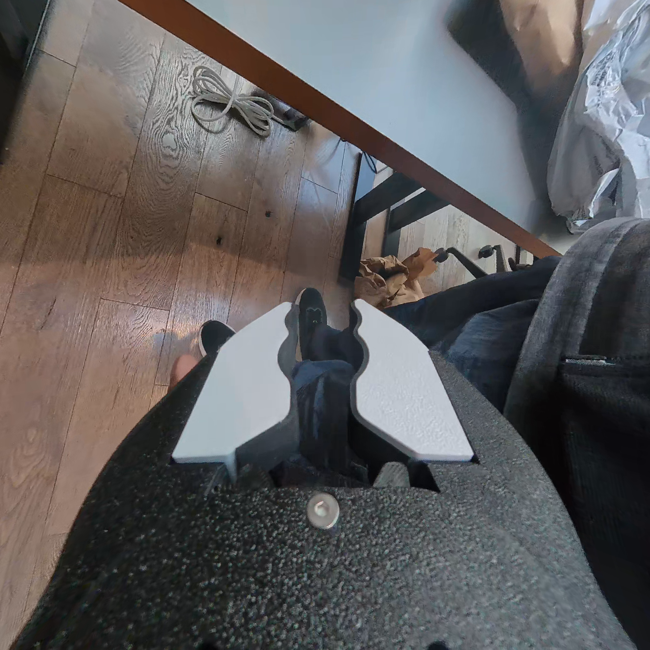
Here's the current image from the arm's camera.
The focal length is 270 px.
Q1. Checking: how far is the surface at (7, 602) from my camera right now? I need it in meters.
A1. 0.638 m.

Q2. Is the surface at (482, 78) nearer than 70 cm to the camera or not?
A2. Yes.

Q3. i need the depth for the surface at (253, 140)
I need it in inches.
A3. 37.6 in.

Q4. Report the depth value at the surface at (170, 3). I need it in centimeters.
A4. 20.2 cm.

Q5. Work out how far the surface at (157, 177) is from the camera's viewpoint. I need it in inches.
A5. 32.0 in.

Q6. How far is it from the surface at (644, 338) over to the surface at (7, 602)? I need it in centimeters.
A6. 122.5 cm.

